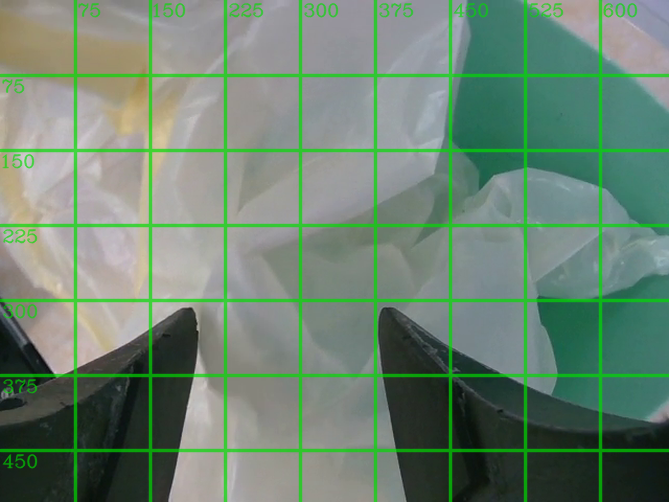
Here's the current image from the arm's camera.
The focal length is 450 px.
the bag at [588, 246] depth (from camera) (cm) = 22.5
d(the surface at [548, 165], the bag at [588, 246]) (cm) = 8.9
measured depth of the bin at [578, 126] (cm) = 24.6
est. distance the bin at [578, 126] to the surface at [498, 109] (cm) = 5.6
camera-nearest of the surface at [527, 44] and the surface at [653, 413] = surface at [653, 413]
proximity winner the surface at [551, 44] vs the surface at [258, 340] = surface at [258, 340]
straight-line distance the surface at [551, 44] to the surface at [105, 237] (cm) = 24.3
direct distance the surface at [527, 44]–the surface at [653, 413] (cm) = 17.4
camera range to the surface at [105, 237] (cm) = 23.4
